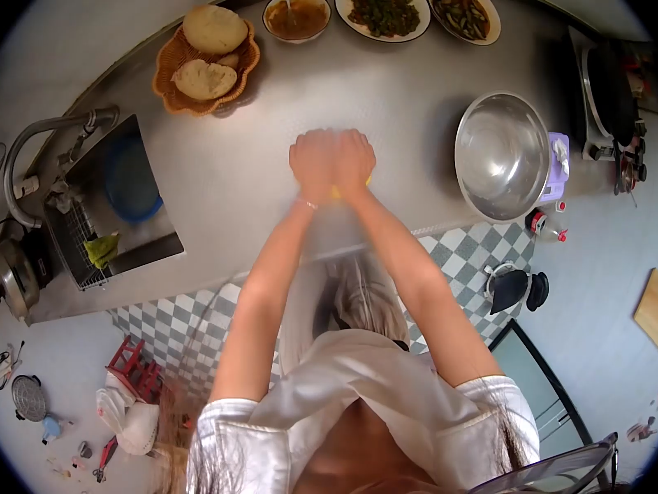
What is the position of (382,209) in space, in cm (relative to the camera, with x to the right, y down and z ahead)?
(8.4, -6.0, 39.2)

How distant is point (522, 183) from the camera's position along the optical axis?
451mm

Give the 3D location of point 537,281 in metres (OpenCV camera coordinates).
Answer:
(1.306, 0.216, 1.176)

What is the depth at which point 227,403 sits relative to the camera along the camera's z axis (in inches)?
8.32

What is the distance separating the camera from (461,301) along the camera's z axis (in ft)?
5.186

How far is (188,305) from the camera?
63.90 inches

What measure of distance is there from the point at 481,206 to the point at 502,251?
4.332 ft

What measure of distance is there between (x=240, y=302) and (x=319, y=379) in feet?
0.447

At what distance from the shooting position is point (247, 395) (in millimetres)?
229

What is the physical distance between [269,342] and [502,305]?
1650mm

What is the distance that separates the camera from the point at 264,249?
36.2 cm

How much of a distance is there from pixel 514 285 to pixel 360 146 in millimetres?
1529

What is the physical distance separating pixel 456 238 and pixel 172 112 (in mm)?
1487

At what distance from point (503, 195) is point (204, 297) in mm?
1709

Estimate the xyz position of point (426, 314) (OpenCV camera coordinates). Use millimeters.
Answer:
(120, 84, 289)

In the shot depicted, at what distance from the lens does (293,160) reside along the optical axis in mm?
424

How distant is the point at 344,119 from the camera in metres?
1.105

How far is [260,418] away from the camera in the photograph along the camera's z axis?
0.203 metres
